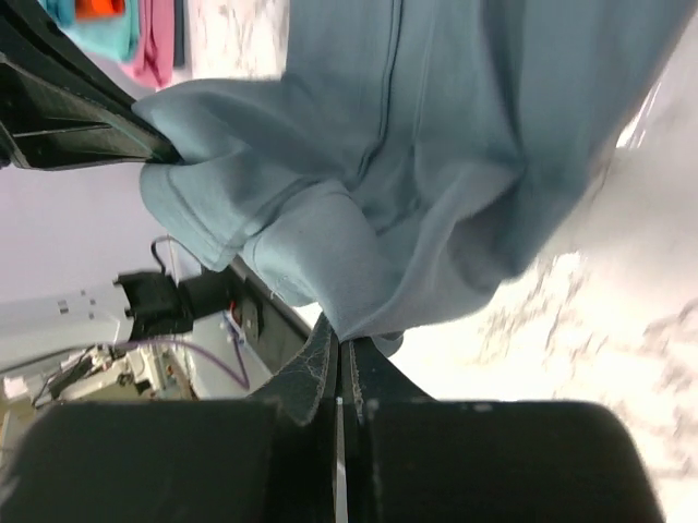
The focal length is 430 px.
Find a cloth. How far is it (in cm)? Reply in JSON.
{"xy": [388, 180], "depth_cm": 26.3}
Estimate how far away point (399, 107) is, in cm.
25.9
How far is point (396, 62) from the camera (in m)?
0.251
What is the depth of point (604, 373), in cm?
20.6
